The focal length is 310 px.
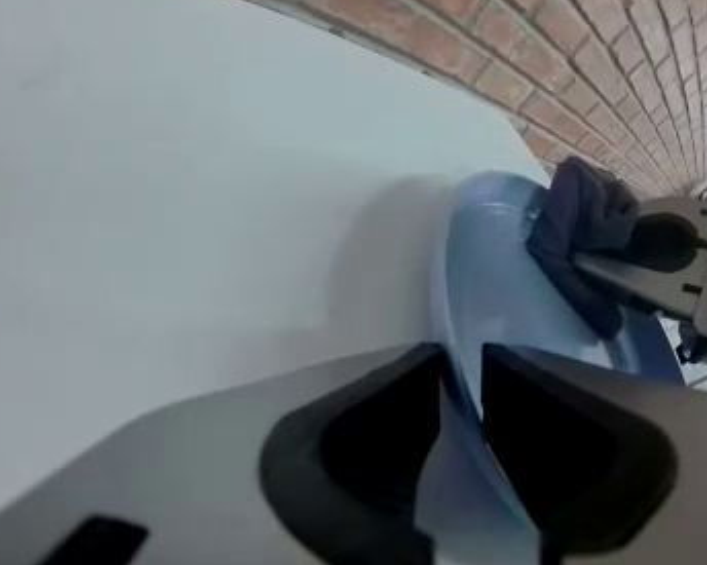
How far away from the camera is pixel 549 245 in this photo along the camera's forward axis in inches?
7.22

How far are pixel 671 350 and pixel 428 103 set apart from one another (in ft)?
1.053

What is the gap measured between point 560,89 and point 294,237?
47.4 cm

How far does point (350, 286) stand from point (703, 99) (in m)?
1.103

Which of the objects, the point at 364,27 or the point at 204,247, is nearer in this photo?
the point at 204,247

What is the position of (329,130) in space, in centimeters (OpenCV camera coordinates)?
(-2.0, -9.9, 19.6)

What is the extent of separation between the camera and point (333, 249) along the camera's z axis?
162 mm

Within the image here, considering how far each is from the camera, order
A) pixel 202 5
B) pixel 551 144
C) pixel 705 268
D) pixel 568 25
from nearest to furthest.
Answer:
pixel 705 268
pixel 202 5
pixel 568 25
pixel 551 144

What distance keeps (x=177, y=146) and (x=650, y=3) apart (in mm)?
588

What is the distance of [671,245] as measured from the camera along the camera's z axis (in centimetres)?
14.4

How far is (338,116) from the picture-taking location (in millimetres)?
205

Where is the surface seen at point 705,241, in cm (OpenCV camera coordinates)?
(21.6, -1.1, 11.5)

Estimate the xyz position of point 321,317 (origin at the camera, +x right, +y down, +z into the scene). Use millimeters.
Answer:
(-14, 15, 146)

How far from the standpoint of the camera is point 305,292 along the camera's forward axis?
14.7cm

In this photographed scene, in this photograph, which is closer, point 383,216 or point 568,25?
point 383,216

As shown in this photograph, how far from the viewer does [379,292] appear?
6.40 inches

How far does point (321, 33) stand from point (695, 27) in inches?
26.58

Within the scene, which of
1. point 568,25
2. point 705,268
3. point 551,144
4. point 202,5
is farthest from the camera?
point 551,144

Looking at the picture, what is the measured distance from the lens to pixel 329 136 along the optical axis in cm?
19.3

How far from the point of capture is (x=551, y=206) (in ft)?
0.581

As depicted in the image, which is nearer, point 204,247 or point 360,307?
point 204,247

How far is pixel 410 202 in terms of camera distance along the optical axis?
7.90 inches

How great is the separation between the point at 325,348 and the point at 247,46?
0.208 meters
